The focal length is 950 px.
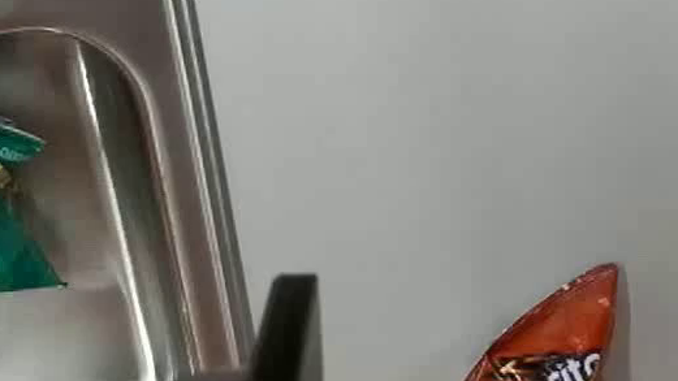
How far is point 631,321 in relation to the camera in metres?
0.580

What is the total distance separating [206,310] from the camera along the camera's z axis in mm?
521

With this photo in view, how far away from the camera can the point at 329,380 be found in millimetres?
567

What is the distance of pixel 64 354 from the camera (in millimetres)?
577

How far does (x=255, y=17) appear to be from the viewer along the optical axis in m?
0.480

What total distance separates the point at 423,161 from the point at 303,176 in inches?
2.59

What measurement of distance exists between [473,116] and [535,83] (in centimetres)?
3.8

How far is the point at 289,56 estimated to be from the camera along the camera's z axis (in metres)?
0.490

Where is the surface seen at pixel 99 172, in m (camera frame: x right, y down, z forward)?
(-0.133, -0.010, 0.544)

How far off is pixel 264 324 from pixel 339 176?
1.249ft

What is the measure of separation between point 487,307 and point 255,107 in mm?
185

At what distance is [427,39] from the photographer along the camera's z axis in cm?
49.5

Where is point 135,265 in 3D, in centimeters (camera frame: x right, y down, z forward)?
(-11.8, 4.4, 56.4)

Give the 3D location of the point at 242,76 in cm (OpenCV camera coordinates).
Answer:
(-4.8, -5.8, 49.0)

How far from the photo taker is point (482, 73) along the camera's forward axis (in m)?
0.506

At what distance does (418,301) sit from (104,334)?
188 millimetres

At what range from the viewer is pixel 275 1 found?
0.478m

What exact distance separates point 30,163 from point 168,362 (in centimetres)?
14.2
